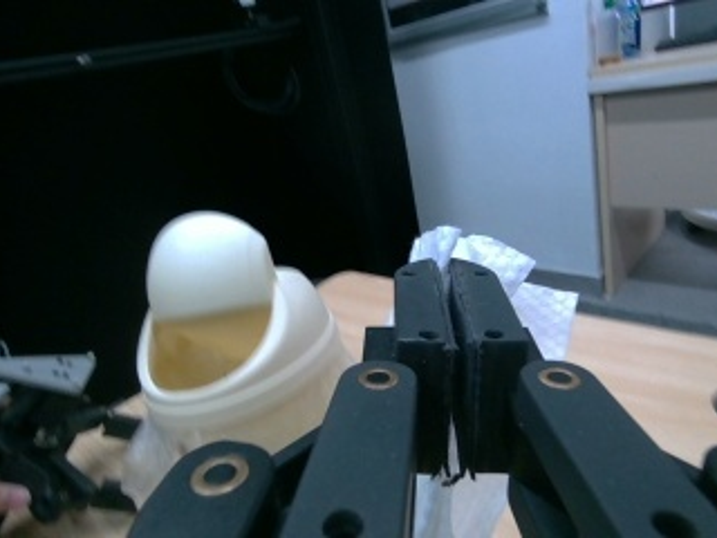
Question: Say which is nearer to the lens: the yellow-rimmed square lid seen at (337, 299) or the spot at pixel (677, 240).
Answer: Not in this picture.

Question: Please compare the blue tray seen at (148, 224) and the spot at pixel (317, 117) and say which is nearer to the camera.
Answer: Not in view.

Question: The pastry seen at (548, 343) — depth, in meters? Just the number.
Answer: Not in this picture.

Question: Is the domed swing lid seen at (205, 263) less than 0.5 meters away from where the picture was taken?
Answer: Yes.

